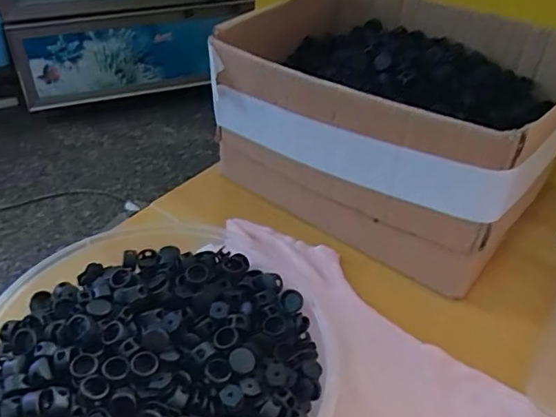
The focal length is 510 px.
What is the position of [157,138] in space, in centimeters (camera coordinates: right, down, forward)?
(-37.1, -21.6, 156.3)

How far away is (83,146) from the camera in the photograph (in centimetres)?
147.9

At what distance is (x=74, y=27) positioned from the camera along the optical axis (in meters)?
1.36

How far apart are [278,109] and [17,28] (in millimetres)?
1145

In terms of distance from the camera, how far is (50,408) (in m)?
0.30

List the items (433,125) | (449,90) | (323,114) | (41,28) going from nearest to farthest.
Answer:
1. (433,125)
2. (323,114)
3. (449,90)
4. (41,28)

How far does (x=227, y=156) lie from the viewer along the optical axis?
1.691ft

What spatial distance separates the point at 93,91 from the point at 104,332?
1302 mm

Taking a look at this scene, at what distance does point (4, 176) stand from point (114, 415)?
1.26 meters

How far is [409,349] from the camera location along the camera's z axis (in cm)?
37.6

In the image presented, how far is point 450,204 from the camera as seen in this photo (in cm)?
37.0

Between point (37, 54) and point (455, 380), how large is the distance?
137.8 centimetres

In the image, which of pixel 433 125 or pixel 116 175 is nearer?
pixel 433 125

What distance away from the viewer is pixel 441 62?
466 mm

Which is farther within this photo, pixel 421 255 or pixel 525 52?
pixel 525 52

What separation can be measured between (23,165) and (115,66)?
0.38m

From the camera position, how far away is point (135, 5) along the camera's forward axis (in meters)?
1.39

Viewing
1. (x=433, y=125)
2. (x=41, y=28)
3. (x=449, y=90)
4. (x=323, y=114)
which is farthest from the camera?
(x=41, y=28)

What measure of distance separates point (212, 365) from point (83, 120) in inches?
54.12

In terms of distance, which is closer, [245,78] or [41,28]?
[245,78]

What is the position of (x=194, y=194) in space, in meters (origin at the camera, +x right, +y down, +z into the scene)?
(-0.087, -0.015, 0.530)

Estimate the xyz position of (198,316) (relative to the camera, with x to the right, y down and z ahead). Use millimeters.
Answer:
(-57, 76, 363)

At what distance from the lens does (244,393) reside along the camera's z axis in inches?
12.50
